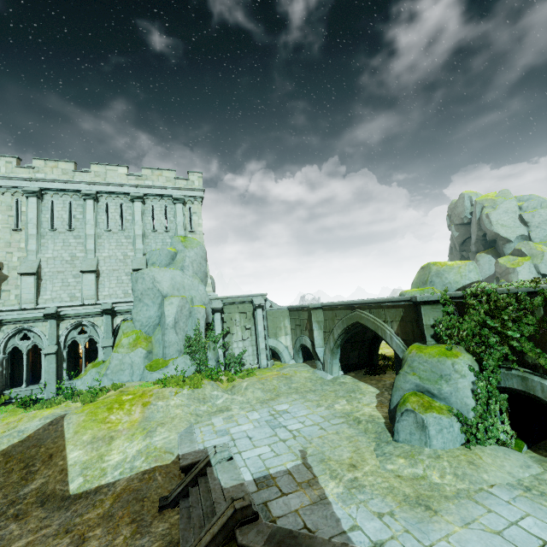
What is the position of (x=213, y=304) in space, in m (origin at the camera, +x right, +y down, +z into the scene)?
(-4.73, 2.45, 21.45)

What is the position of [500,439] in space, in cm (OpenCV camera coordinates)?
(714, 523, 861)

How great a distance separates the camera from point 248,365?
2212cm

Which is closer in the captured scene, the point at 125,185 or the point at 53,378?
the point at 53,378

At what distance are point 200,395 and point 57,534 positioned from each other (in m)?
7.76

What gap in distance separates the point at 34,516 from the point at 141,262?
1476cm

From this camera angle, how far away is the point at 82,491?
9672 mm

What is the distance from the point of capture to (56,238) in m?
19.5

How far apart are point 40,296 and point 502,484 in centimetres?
2468

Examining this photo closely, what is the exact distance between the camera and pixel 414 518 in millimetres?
6316

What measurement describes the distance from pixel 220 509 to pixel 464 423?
309 inches

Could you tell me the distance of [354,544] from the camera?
5.75m

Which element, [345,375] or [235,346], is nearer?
[345,375]

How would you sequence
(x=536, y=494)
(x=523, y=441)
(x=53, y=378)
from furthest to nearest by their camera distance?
1. (x=53, y=378)
2. (x=523, y=441)
3. (x=536, y=494)

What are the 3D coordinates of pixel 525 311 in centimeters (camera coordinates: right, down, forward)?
(741, 112, 805)

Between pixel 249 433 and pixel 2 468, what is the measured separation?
9486 millimetres

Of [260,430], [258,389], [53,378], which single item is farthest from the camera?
[53,378]

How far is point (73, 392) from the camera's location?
54.9ft

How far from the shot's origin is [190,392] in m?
15.4

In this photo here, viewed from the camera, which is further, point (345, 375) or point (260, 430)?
point (345, 375)

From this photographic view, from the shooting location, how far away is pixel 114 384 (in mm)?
16625

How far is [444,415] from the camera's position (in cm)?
871

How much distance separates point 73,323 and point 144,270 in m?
5.84
